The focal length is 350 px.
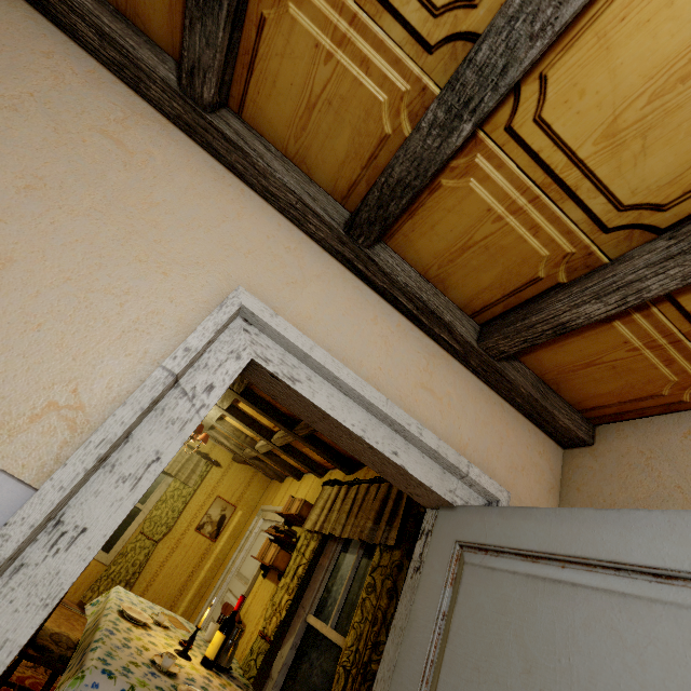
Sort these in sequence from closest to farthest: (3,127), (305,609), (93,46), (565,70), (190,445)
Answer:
(565,70)
(3,127)
(93,46)
(305,609)
(190,445)

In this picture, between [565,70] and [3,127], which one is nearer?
[565,70]

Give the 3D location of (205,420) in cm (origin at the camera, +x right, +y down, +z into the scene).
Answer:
(-214, 115, 529)

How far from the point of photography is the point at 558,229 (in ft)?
4.18

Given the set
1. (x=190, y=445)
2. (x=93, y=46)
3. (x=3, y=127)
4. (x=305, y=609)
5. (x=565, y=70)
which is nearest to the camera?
(x=565, y=70)

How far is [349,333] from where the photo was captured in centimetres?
157

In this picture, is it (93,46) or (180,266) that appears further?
(93,46)

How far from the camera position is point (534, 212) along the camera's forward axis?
4.16 ft

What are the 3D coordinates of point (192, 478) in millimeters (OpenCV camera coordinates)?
(-2682, 2341, 6066)

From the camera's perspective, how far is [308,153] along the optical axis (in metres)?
1.49

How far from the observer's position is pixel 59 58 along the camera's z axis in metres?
1.39

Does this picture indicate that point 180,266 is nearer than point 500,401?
Yes

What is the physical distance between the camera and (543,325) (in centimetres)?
147

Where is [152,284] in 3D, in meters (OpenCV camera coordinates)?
(-0.69, -0.22, 1.24)

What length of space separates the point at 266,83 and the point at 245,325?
95cm

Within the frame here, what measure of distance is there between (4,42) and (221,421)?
452 centimetres

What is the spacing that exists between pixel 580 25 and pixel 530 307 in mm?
930

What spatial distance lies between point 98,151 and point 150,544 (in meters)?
6.15

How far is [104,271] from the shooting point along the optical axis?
1177 mm

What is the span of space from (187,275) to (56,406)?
590 millimetres

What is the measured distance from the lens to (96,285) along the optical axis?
3.77ft

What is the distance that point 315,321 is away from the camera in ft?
4.95

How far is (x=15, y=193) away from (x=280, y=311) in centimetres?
94
